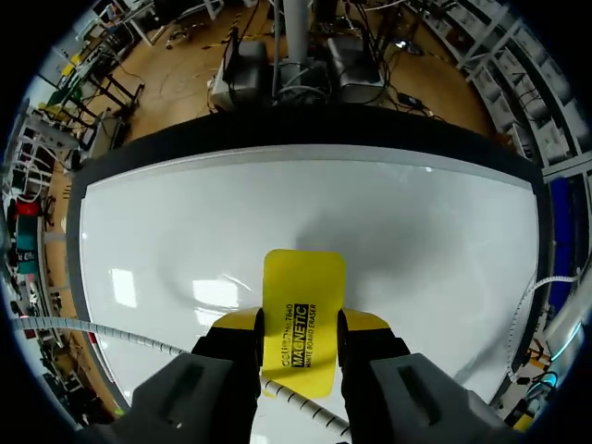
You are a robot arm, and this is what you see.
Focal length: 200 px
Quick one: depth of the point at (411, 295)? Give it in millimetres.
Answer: 161 millimetres
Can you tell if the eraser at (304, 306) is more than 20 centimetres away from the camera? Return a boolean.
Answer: False
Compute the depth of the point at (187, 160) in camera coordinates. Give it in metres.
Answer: 0.175 metres
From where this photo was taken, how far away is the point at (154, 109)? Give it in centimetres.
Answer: 102.5 centimetres
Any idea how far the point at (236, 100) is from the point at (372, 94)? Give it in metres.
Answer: 0.624 metres
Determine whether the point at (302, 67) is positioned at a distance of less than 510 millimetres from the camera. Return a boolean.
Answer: False
